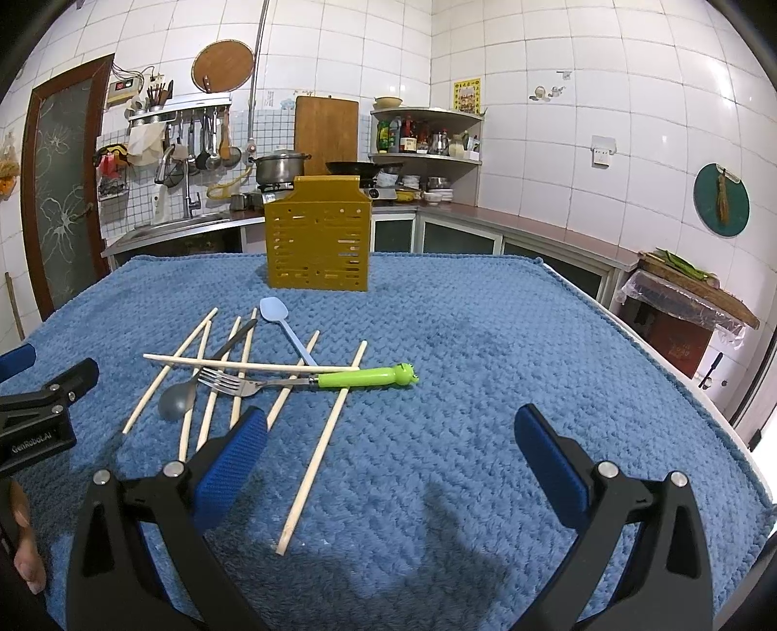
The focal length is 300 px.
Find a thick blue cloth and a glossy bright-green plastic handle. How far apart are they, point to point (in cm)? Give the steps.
Thick blue cloth: at (427, 524), depth ~ 14.1 cm
Glossy bright-green plastic handle: at (400, 373), depth ~ 24.4 cm
Difference across the image ~ 7.4 cm
Depth difference = 24.4 - 14.1 = 10.3 cm
Straight-line distance = sqrt(difference across the image**2 + depth difference**2) = sqrt(7.4**2 + 10.3**2) = 12.7 cm
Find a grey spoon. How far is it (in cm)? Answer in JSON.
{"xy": [176, 399], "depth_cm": 19.5}
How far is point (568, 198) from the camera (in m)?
1.344
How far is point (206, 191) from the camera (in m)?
1.303
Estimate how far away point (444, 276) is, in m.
0.520
